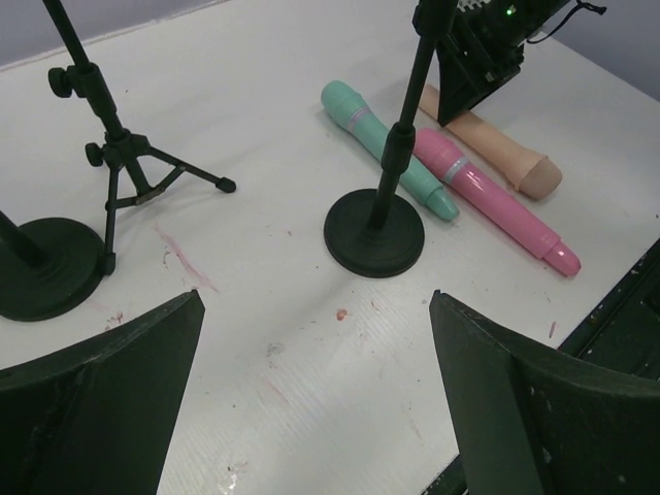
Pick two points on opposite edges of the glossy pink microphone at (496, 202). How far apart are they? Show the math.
Real size ≈ 3.4 cm
Edge pixels: (486, 215), (506, 192)
Size in the image = sqrt((506 - 486)^2 + (215 - 192)^2) = 30 px
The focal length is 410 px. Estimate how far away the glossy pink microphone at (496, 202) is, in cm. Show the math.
Depth = focal length * real size / size in the image = 410 * 3.4 / 30 = 46.5 cm
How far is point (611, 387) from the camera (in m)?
0.06
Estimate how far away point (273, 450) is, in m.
0.33
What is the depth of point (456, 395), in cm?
12.0
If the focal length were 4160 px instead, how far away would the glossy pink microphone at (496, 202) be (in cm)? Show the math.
Depth = focal length * real size / size in the image = 4160 * 3.4 / 30 = 471.5 cm
